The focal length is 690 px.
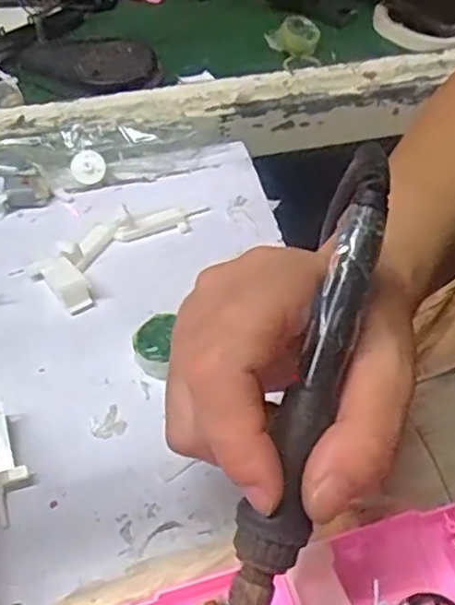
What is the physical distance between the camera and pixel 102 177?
470 millimetres

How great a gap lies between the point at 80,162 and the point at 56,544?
0.26 metres

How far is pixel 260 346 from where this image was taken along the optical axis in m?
0.20

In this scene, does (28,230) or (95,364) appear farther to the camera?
(28,230)

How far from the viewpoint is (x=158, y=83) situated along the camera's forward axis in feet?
1.74

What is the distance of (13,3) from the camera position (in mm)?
638

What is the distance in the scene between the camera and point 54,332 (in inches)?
15.20

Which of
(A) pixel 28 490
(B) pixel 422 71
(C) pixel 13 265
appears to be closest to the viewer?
(A) pixel 28 490

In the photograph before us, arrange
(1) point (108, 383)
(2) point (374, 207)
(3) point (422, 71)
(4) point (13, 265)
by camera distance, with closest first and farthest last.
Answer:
1. (2) point (374, 207)
2. (1) point (108, 383)
3. (4) point (13, 265)
4. (3) point (422, 71)

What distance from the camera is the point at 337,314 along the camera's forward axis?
0.21m

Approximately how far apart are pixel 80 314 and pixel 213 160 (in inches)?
6.21

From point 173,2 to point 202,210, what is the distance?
0.30 m

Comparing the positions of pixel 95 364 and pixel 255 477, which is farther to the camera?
pixel 95 364

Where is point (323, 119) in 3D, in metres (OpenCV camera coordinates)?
(0.074, -0.141, 0.532)

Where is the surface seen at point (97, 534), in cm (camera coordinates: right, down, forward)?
(-5.8, 10.4, 30.9)

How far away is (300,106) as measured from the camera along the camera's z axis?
1.698ft

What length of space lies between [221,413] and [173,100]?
367 millimetres

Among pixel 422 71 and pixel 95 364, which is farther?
pixel 422 71

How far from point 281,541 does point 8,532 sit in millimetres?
159

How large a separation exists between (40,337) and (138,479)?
0.350 ft

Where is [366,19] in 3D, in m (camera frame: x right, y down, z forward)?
(0.127, -0.258, 0.631)

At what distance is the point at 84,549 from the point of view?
30.5 centimetres

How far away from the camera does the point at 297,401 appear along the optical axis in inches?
8.27
